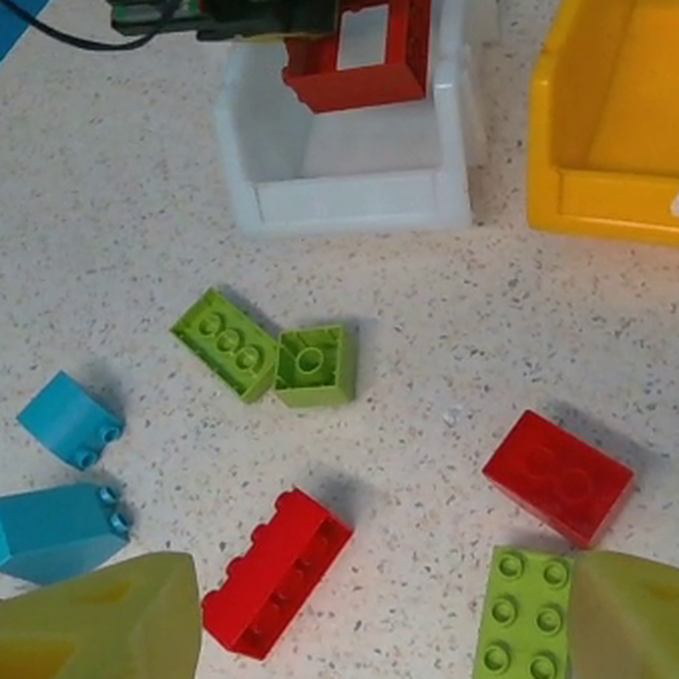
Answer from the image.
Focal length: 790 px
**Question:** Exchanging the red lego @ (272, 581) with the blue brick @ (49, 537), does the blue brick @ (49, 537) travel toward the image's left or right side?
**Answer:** Right.

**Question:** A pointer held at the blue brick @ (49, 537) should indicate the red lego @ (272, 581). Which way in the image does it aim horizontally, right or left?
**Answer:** Right.

